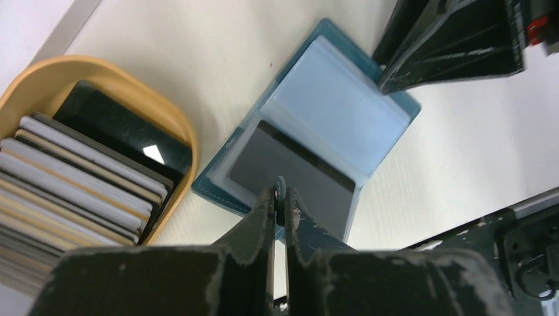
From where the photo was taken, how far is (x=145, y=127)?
0.184 m

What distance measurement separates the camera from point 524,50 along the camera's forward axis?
144mm

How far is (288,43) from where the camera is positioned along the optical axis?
205 millimetres

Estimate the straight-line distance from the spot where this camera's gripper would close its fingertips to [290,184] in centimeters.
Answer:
4.0

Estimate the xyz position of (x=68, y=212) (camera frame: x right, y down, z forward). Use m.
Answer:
(-0.123, 0.031, 0.161)

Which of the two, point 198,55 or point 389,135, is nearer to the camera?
point 198,55

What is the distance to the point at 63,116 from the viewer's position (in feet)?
0.568

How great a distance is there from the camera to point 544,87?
24.7 centimetres

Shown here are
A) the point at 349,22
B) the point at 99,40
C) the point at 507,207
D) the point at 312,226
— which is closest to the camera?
the point at 312,226

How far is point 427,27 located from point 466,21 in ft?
0.067

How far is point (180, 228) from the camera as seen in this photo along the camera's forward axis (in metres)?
0.204

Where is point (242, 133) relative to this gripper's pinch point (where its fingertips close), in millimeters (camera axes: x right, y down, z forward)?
(-26, -35, 42)

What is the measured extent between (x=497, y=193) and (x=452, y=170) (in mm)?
52

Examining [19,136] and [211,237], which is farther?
[211,237]

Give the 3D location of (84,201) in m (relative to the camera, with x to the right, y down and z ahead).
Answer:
(-0.114, 0.025, 0.162)

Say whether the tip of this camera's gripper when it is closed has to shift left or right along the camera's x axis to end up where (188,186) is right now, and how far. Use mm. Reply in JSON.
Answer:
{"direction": "left", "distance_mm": 59}

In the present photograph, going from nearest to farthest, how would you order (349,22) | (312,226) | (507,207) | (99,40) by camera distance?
(312,226), (99,40), (349,22), (507,207)

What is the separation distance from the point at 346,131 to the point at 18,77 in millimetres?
194

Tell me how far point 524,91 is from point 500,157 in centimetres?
6.1

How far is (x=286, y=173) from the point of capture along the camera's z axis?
0.190m

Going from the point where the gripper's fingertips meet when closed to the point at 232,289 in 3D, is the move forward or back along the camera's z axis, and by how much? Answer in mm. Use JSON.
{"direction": "back", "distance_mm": 114}

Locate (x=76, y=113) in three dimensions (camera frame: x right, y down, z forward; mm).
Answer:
(-129, -28, 175)

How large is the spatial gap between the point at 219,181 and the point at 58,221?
0.092 metres

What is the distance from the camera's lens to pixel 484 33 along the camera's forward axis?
15.1cm

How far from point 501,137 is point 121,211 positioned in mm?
299

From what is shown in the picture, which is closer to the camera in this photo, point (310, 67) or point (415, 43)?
point (415, 43)

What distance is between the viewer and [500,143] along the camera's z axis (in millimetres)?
245
